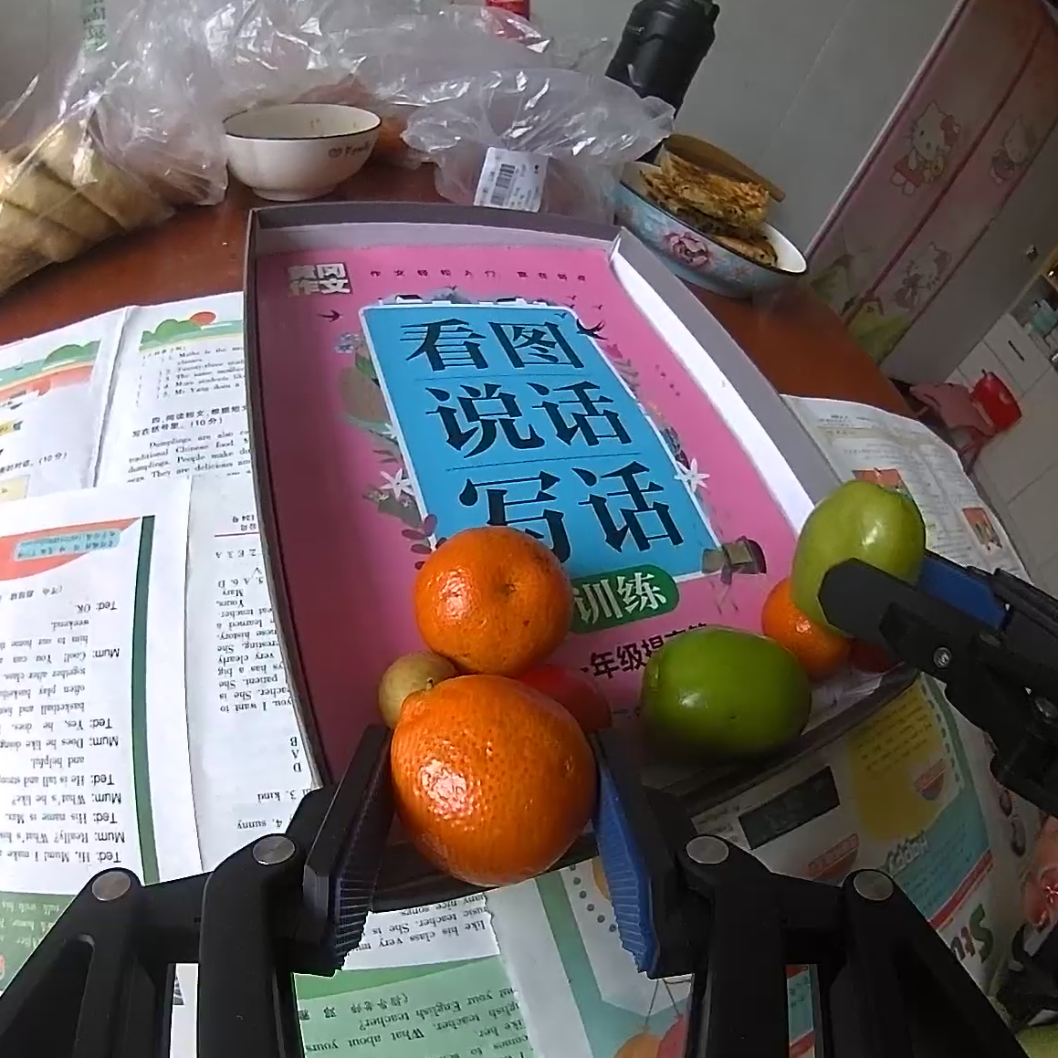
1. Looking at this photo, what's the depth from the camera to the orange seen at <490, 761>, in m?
Maybe 0.096 m.
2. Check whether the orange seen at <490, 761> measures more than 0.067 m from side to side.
no
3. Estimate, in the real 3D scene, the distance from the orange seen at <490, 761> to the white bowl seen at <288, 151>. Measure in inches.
Just about 14.3 in.
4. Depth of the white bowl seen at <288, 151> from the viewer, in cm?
It's about 24.8 cm away.
